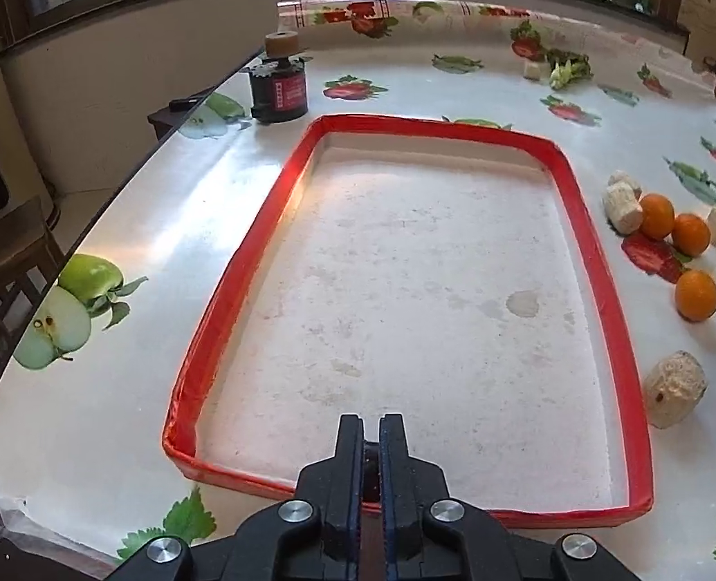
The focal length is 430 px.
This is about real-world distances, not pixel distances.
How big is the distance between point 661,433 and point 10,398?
0.356m

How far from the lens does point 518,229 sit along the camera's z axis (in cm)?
28.1

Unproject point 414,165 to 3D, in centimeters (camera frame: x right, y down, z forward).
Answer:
(4.6, -10.2, 33.6)

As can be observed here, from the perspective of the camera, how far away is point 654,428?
17.6 centimetres

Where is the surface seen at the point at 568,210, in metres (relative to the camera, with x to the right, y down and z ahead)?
(0.153, -0.061, 0.281)

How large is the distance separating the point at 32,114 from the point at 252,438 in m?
2.075

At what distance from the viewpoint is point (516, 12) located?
1.753 ft

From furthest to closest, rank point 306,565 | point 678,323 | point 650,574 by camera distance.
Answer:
point 678,323 > point 650,574 > point 306,565

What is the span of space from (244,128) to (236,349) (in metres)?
0.276

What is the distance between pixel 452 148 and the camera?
34.5cm

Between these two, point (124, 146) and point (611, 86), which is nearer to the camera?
point (611, 86)

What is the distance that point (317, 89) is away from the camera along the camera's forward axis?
1.562 ft

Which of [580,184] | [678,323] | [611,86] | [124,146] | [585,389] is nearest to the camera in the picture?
[585,389]

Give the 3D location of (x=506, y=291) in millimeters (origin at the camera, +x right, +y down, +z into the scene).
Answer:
(87, 0, 240)

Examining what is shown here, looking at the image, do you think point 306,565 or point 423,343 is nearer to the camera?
point 306,565

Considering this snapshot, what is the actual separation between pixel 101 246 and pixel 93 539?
19.3cm

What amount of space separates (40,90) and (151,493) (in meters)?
1.999

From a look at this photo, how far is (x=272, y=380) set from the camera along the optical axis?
0.202 m

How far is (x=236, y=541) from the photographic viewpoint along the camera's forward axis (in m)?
0.067

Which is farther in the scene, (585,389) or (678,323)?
(678,323)

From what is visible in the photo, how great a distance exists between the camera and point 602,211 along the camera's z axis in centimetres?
30.3

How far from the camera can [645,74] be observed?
60.4 centimetres

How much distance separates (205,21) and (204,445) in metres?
1.532
